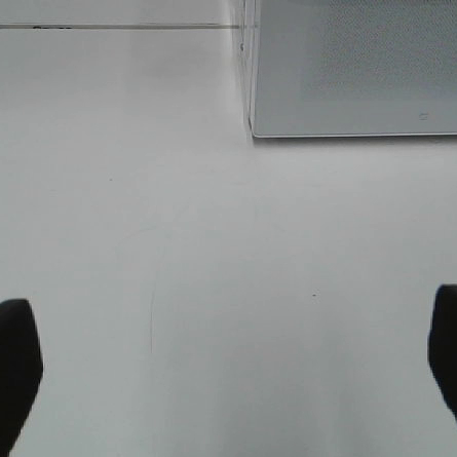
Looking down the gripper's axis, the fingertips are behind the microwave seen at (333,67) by 0.37 m.
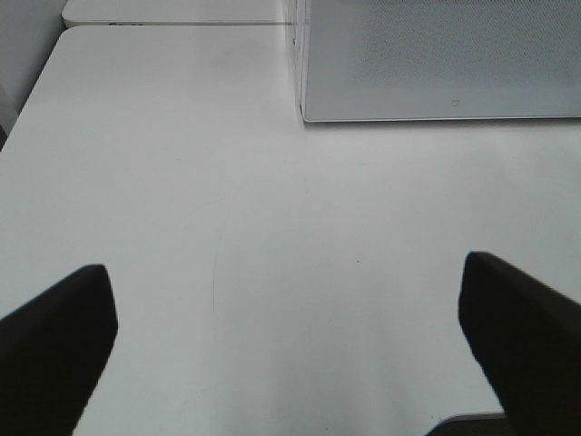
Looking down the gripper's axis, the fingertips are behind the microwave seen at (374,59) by 0.39 m.
